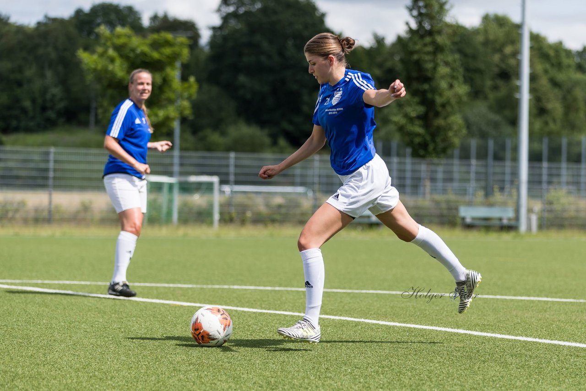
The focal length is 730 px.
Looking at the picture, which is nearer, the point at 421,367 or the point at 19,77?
the point at 421,367

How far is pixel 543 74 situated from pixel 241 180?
2250 inches

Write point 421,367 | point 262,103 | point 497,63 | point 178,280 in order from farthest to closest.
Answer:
1. point 497,63
2. point 262,103
3. point 178,280
4. point 421,367

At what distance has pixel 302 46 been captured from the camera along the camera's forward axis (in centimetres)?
5953

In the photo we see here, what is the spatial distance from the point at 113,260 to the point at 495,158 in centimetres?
3351

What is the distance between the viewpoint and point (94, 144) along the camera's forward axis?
5550 centimetres

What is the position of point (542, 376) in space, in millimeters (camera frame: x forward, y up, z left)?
(3932, -979, -1350)

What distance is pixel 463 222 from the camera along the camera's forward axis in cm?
2197

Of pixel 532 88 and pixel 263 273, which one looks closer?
pixel 263 273

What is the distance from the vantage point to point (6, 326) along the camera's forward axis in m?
5.28

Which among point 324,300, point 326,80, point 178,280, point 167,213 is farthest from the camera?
point 167,213

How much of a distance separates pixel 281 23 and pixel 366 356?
5808cm

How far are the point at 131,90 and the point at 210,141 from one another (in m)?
47.1

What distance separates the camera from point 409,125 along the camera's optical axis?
28391 mm

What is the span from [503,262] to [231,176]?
37.2 ft

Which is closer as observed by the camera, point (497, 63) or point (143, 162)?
point (143, 162)

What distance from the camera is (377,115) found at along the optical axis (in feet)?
192

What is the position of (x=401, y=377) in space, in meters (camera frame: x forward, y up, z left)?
(3.88, -0.97, -0.58)

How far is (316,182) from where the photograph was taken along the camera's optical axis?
22.7 metres

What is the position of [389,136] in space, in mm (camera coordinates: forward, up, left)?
(51969, 4238, -6888)

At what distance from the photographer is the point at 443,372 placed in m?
4.01

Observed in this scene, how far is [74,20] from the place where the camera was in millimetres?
75750

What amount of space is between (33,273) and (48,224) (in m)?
11.4
